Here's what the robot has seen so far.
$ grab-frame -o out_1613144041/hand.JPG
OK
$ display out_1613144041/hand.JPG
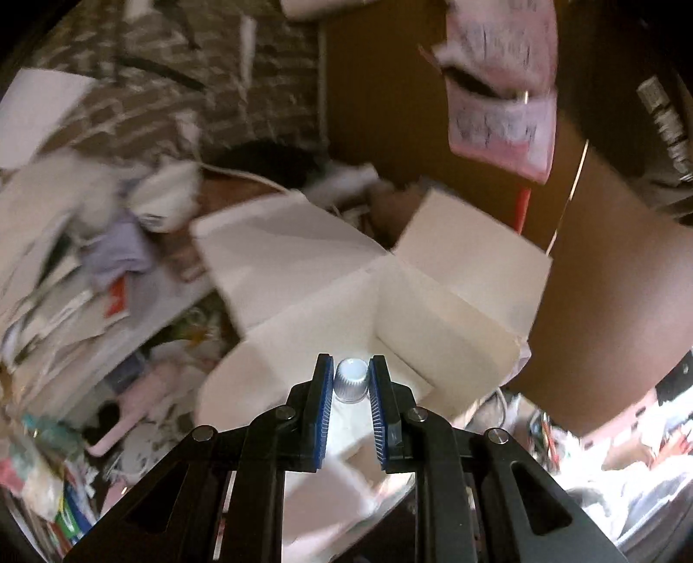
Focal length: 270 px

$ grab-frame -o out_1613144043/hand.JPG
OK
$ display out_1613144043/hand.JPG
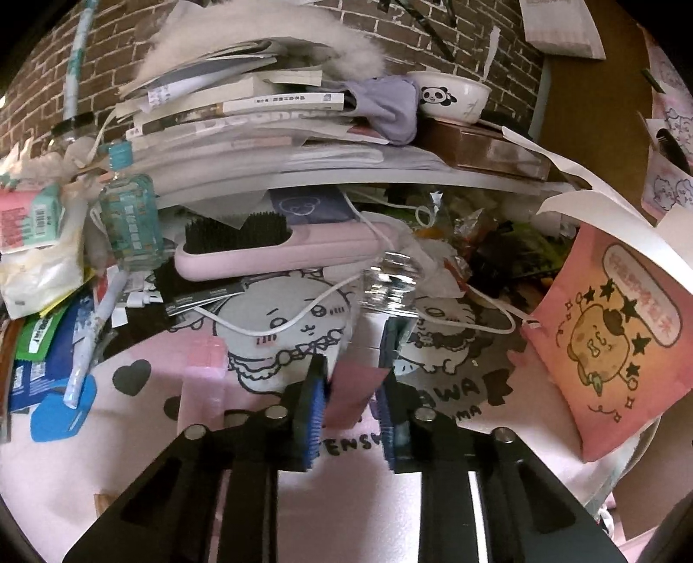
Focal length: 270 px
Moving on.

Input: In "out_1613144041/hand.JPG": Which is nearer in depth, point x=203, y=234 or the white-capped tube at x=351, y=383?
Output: the white-capped tube at x=351, y=383
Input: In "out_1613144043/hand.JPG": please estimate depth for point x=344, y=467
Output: 11 centimeters
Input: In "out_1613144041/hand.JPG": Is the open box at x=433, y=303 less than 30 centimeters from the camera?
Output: yes
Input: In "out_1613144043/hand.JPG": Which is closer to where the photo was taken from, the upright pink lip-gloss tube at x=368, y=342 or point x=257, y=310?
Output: the upright pink lip-gloss tube at x=368, y=342
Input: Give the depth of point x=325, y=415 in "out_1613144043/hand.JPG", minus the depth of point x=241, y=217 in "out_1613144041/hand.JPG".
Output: -17 centimeters
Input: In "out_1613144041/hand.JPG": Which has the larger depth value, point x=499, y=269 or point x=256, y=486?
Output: point x=499, y=269
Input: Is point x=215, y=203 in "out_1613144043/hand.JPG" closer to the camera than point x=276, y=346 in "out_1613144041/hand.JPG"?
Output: yes
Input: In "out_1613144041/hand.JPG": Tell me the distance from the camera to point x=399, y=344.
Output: 30 centimeters
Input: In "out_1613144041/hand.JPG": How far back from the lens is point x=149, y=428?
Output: 24 centimeters
